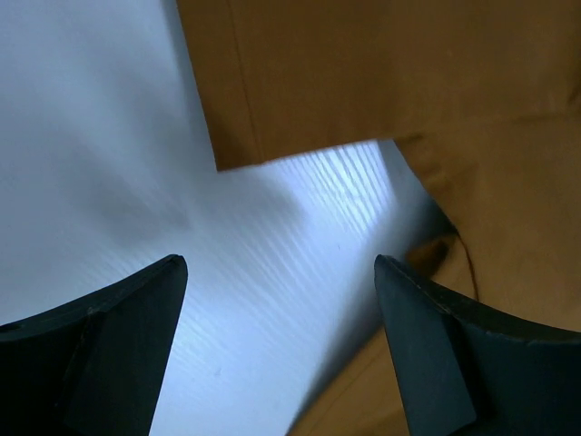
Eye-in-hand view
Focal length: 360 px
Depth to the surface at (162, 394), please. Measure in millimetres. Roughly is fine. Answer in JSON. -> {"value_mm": 195}
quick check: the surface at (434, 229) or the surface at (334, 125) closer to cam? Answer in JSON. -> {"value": "surface at (334, 125)"}
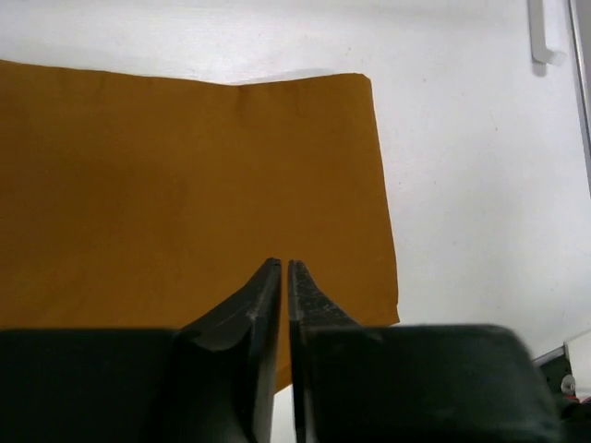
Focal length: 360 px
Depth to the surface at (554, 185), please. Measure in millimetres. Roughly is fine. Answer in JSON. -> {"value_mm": 505}
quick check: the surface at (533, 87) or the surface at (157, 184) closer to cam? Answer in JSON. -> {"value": "surface at (157, 184)"}
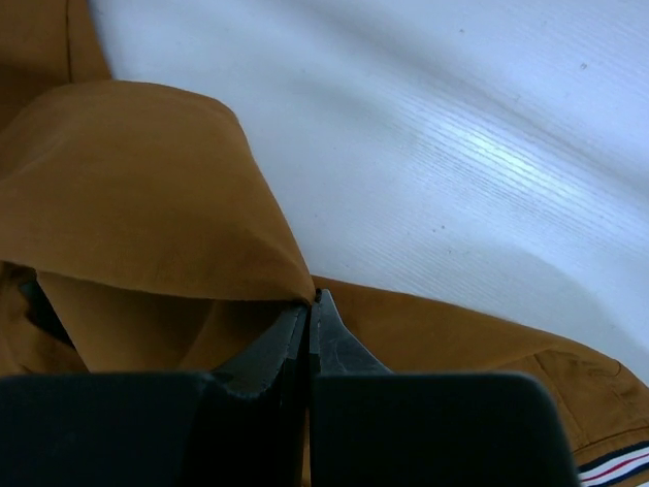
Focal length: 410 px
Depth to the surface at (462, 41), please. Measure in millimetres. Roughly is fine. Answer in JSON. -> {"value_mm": 287}
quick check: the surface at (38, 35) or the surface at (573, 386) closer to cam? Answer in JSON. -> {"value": "surface at (573, 386)"}
